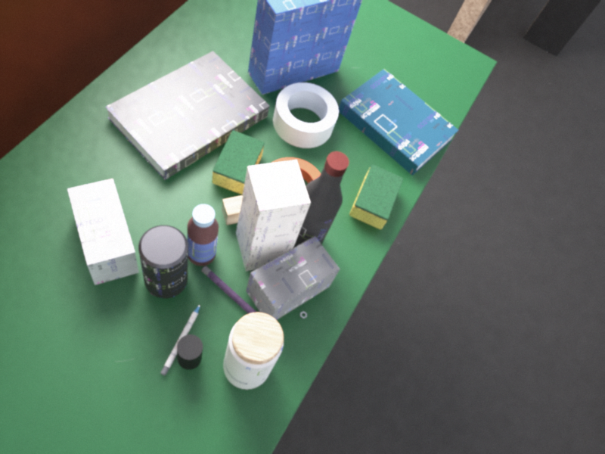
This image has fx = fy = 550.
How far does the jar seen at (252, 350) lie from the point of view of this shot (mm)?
670 millimetres
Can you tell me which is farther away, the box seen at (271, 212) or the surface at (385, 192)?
the surface at (385, 192)
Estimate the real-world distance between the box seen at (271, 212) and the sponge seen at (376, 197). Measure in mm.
286 millimetres
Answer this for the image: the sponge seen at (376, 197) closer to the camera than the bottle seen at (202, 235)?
no
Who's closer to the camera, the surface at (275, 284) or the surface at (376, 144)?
the surface at (275, 284)
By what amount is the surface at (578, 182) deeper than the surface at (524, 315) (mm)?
360 millimetres
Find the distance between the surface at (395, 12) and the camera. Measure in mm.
1244 millimetres
